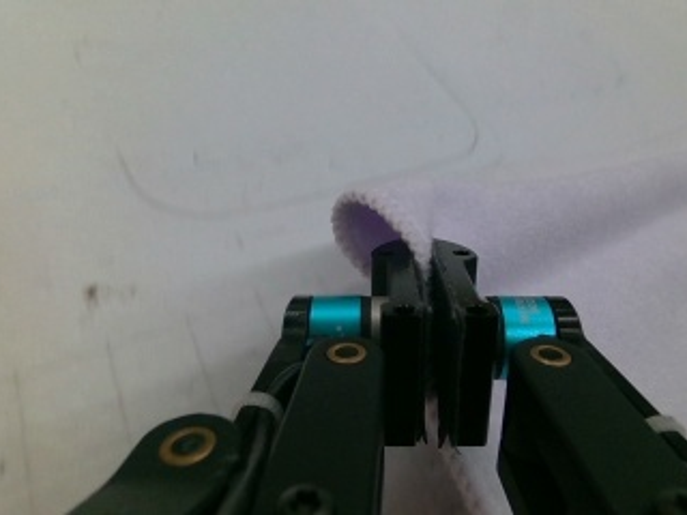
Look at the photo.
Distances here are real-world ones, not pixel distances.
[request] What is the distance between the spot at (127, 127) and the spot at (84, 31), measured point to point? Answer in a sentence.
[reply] A straight line from the spot at (127, 127) to the spot at (84, 31) would be 0.063 m long.
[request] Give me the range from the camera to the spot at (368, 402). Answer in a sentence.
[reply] Looking through the camera, the spot at (368, 402) is about 0.061 m away.
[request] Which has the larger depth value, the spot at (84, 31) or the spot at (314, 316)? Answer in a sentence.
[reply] Ranking the spot at (84, 31) and the spot at (314, 316) by depth, the farther comes out as the spot at (84, 31).
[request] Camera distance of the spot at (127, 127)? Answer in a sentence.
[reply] The distance from the camera to the spot at (127, 127) is 0.165 m.
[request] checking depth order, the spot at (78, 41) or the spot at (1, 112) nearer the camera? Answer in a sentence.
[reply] Depth-wise, of the spot at (78, 41) and the spot at (1, 112), the nearer is the spot at (1, 112).
